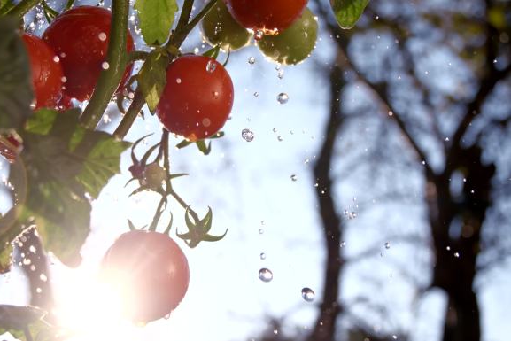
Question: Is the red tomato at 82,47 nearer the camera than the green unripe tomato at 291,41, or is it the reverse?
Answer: The red tomato, I think.

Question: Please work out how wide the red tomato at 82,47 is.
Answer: Looks like 3.3 cm.

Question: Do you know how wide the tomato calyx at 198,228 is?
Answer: That'd be about 2.1 cm.

